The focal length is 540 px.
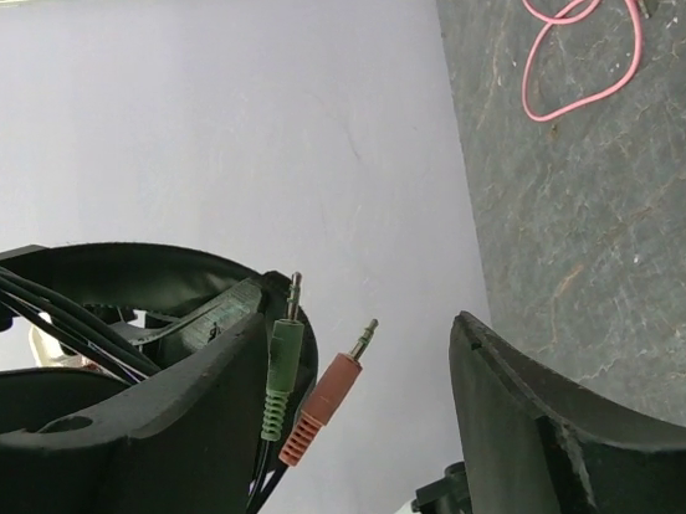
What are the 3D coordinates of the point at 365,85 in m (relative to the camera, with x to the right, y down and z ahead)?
(0.037, -0.270, 0.846)

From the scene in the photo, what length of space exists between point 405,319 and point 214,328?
576 millimetres

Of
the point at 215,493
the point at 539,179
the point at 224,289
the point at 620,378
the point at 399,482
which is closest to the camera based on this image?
the point at 215,493

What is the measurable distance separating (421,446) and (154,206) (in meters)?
0.534

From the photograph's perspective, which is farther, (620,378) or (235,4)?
(235,4)

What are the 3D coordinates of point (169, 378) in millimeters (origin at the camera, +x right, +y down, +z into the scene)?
(-31, 22, 99)

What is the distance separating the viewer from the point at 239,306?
24.9cm

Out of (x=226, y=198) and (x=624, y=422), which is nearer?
(x=624, y=422)

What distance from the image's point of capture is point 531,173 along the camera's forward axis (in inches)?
20.46

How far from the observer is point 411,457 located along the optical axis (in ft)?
2.568

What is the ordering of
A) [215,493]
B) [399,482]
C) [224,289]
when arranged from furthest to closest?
1. [399,482]
2. [224,289]
3. [215,493]

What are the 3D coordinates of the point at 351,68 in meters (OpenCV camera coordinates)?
(0.013, -0.296, 0.848)

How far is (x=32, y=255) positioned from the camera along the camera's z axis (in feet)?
0.805

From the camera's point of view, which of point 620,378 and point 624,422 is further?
point 620,378

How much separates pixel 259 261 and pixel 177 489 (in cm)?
73.9

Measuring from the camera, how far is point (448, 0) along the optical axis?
726mm

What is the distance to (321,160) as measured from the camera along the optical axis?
32.68 inches

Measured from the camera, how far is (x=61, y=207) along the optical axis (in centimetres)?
81.0

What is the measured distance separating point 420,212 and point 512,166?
10.41 inches

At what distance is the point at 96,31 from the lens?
84.3 cm

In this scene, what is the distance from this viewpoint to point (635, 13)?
1.020ft

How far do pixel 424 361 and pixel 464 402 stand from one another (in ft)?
2.251

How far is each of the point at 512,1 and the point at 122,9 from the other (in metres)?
0.624
